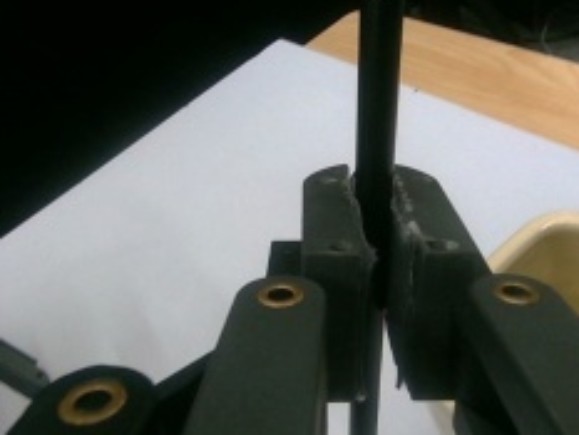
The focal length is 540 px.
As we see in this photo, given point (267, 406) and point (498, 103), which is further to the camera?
point (498, 103)

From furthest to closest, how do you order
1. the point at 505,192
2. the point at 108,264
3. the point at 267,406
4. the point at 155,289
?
the point at 108,264
the point at 155,289
the point at 505,192
the point at 267,406

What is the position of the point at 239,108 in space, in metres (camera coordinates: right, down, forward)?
(-0.045, -0.102, 0.513)

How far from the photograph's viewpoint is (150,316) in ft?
1.23

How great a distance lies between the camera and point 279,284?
0.258ft

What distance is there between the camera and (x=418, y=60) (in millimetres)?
495

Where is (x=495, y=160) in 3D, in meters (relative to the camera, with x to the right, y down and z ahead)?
(0.137, -0.038, 0.349)

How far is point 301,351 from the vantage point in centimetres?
6.4

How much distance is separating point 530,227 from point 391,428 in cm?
13.2

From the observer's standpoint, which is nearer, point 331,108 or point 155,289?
point 155,289

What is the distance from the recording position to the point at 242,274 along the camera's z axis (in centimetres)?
36.7

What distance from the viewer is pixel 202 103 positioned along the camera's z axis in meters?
0.55

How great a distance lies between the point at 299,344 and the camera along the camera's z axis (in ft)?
0.21

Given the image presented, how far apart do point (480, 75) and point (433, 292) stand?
1.360ft

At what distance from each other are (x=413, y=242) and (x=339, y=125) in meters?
0.36

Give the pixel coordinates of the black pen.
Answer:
[373,118]

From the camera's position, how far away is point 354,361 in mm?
85

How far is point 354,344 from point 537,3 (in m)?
1.71
